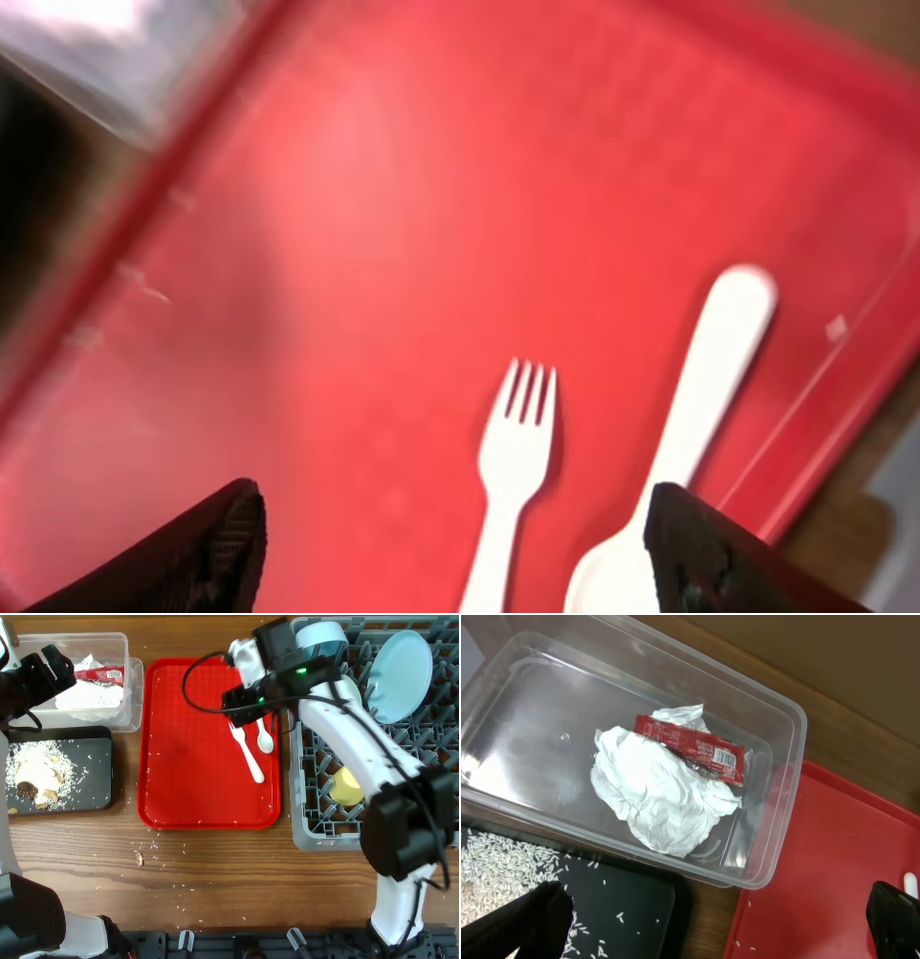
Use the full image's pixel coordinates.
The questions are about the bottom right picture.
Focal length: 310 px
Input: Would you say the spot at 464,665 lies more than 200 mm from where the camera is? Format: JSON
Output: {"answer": true}
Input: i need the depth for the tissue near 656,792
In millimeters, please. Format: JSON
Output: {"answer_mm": 319}
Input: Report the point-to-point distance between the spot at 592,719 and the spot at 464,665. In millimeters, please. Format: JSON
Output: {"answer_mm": 113}
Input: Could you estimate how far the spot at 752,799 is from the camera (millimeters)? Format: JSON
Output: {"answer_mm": 363}
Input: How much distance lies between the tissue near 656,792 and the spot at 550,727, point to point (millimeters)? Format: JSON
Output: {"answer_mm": 129}
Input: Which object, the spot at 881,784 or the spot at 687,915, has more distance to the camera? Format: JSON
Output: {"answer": "spot at 881,784"}
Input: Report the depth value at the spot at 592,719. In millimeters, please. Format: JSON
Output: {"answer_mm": 344}
